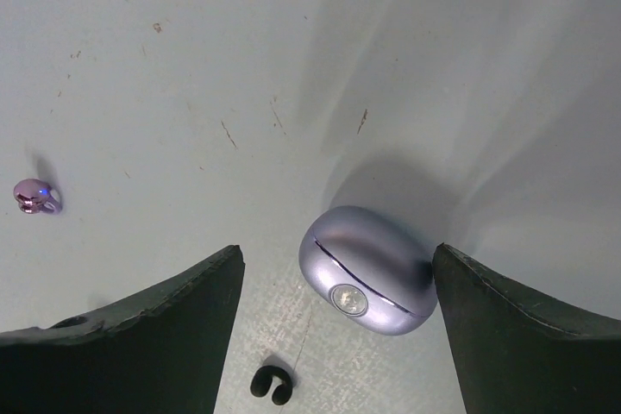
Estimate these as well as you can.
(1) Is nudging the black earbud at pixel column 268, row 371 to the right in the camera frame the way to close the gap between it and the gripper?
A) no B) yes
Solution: B
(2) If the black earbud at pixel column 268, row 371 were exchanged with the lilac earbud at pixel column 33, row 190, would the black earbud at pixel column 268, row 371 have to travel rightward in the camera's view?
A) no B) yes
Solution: A
